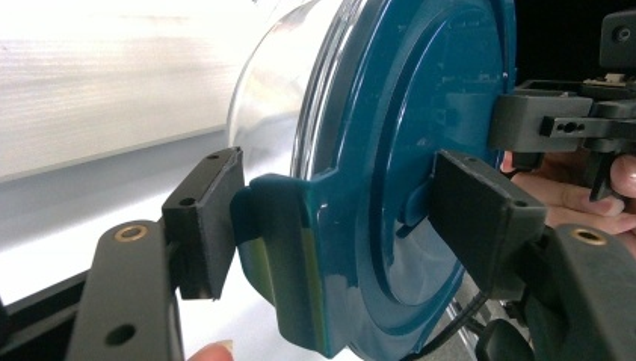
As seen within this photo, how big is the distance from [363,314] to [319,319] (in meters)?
0.02

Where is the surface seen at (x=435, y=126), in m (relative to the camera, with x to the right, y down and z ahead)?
(0.039, -0.018, 0.110)

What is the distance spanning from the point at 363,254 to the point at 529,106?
107 millimetres

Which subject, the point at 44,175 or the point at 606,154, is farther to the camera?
the point at 44,175

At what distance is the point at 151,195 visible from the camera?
275 millimetres

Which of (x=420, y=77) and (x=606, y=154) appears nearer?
(x=420, y=77)

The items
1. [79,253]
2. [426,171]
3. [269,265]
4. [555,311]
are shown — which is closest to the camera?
[555,311]

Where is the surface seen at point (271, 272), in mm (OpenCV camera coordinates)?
(-13, 25, 88)

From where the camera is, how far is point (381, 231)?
93 millimetres

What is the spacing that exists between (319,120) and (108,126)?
0.816 feet

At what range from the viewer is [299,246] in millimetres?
79

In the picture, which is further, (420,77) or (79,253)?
(79,253)

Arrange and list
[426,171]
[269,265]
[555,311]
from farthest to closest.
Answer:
[426,171], [269,265], [555,311]

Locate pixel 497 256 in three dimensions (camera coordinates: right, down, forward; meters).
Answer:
(0.043, 0.018, 0.078)

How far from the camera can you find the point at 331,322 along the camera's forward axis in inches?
3.34

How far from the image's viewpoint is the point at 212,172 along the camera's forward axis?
8.9 cm

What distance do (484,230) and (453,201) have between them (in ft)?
0.05

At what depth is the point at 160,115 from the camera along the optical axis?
29.0cm

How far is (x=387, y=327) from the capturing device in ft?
0.38

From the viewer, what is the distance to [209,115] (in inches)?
12.57

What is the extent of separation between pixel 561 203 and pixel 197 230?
23.6 centimetres

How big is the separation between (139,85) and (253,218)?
0.26m

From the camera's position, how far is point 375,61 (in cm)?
8.0
